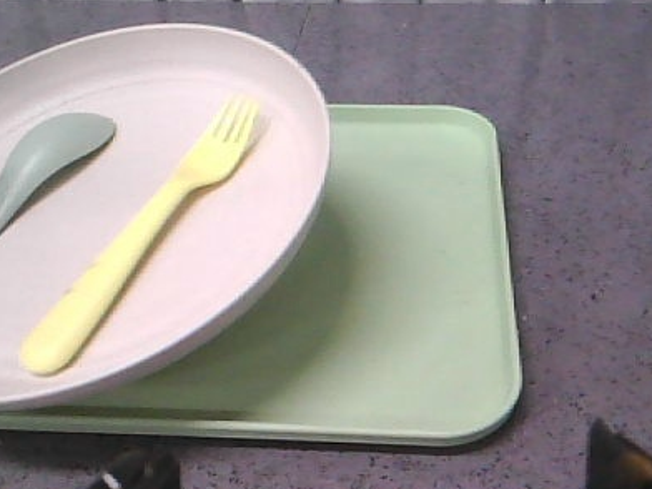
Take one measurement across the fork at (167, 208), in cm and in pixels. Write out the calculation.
Real size ≈ 16.6 cm
Opposite edges: (30, 370), (257, 104)
Apparent size = √((257 − 30)² + (370 − 104)²) = 350 px
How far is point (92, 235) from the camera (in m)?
0.393
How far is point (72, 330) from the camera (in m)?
0.344
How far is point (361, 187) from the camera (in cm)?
46.5
